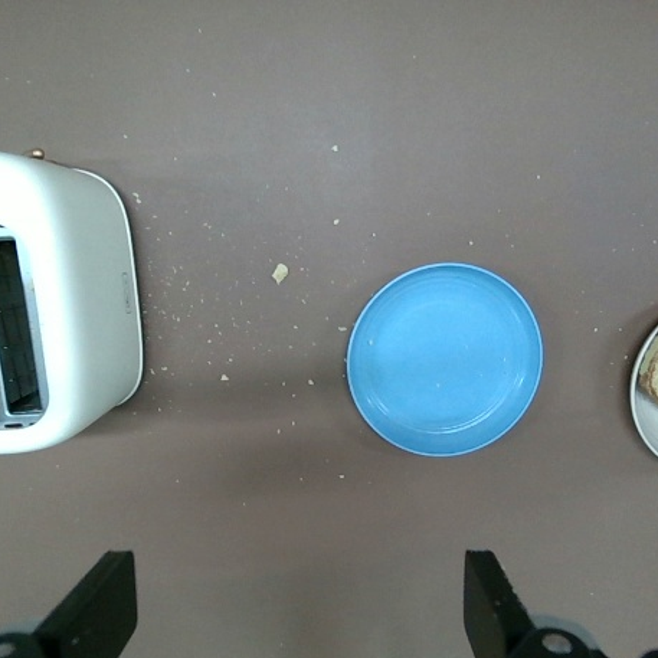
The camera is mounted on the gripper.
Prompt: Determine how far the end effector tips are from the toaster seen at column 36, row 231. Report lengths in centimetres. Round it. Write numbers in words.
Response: thirty-four centimetres

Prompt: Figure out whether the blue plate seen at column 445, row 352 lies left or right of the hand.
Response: right

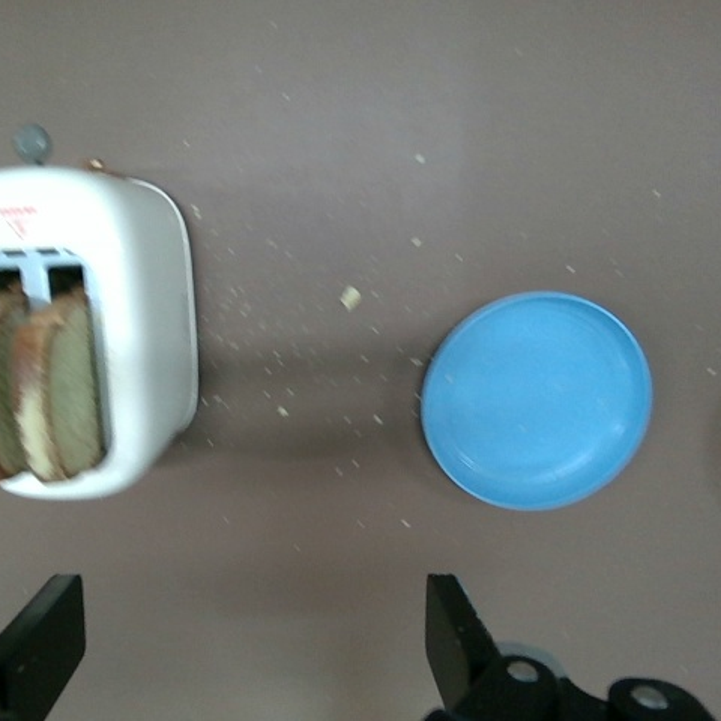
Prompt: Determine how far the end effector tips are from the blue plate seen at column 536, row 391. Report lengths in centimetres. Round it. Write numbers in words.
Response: forty-four centimetres

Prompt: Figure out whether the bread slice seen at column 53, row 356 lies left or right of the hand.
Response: left

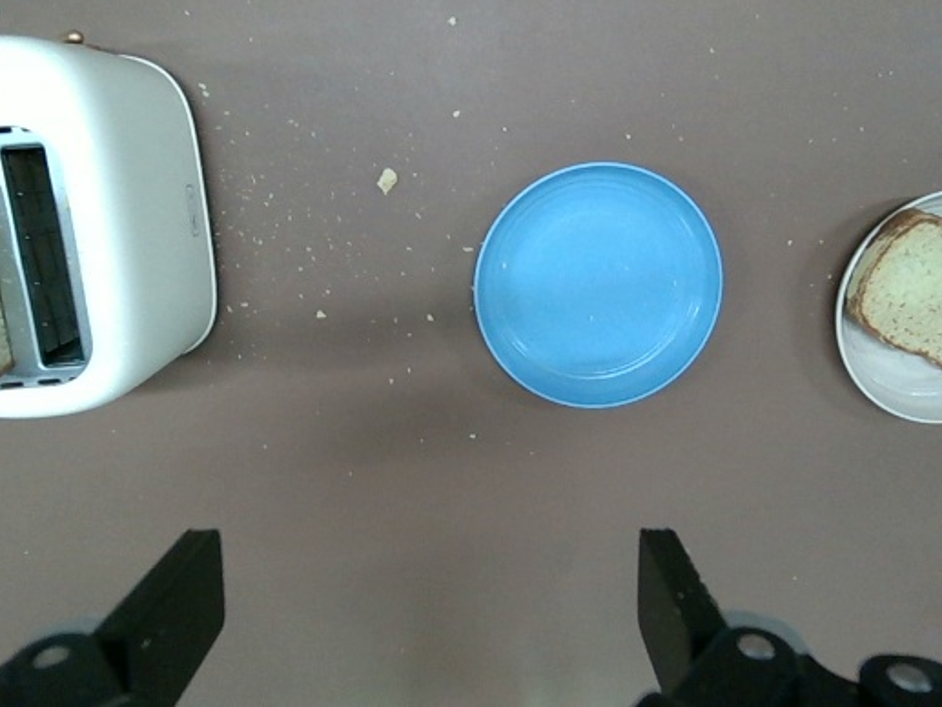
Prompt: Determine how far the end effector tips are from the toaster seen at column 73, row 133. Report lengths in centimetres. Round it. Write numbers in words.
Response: thirty-five centimetres

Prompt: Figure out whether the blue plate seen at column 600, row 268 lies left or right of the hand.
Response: right

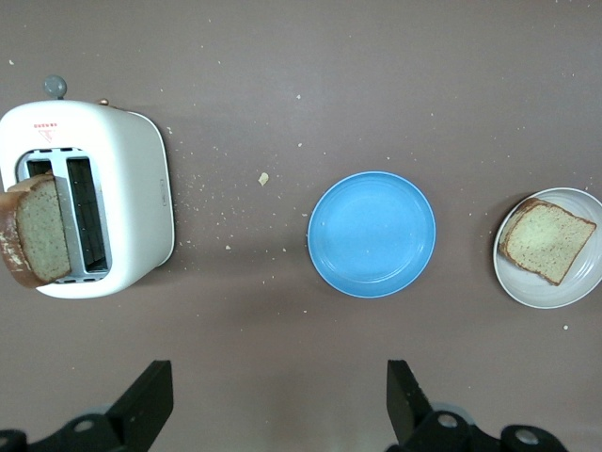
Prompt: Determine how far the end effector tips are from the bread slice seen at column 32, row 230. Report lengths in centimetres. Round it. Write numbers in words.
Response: thirty-two centimetres

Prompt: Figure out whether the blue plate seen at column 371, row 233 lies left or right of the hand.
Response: right

